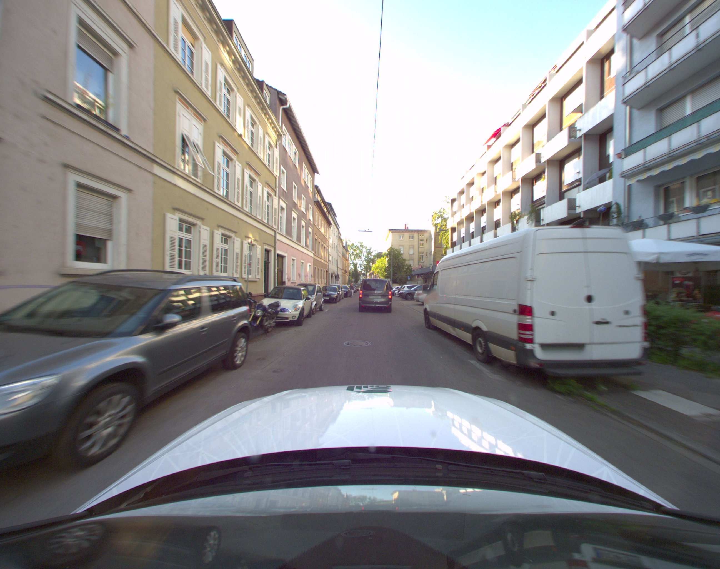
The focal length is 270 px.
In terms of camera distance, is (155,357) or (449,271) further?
(449,271)

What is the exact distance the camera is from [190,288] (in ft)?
12.5

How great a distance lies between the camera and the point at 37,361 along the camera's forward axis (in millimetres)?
2082

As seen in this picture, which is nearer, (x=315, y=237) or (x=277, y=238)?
(x=277, y=238)

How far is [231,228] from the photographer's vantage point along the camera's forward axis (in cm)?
1214

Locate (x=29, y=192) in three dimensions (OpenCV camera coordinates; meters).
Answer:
(-6.14, -1.63, 4.92)

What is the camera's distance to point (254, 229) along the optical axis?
48.2 ft

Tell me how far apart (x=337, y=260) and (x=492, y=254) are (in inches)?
1960

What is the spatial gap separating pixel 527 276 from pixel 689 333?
3558 millimetres

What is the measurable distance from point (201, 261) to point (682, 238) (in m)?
15.9

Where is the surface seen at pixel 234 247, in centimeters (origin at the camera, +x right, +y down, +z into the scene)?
(-603, -162, 1239)

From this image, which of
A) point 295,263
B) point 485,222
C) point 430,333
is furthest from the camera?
point 485,222

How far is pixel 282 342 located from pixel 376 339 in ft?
8.16

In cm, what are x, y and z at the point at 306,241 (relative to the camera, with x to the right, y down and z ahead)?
(-587, -409, 2686)

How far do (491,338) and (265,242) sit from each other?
1437cm

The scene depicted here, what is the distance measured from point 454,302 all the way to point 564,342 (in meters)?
3.02

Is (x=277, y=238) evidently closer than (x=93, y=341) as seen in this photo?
No

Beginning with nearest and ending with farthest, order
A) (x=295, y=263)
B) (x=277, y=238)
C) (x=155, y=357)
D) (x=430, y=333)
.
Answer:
(x=155, y=357) < (x=430, y=333) < (x=277, y=238) < (x=295, y=263)

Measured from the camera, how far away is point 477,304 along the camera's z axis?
5.60 m

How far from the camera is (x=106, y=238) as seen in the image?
21.5 feet

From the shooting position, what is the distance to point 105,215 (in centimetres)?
648

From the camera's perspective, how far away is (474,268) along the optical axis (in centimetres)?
594

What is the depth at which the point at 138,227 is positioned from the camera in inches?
286
